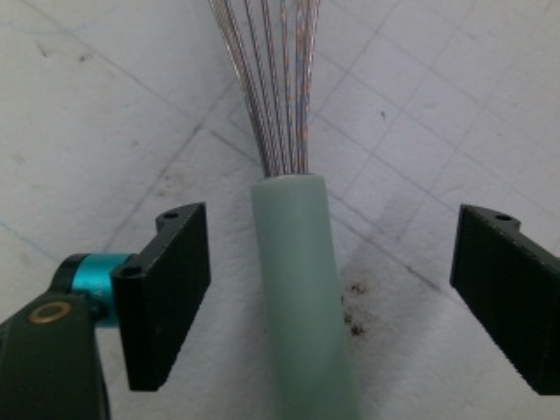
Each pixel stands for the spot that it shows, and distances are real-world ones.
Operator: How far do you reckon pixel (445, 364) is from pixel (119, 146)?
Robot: Straight line: 0.132 m.
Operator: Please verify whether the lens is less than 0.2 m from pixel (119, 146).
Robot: yes
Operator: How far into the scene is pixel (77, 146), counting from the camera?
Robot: Approximately 0.130 m.
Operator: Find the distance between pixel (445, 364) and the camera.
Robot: About 0.124 m.
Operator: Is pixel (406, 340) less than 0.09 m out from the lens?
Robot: no
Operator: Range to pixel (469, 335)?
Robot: 0.125 m.
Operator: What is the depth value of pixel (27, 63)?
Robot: Estimated at 0.133 m.
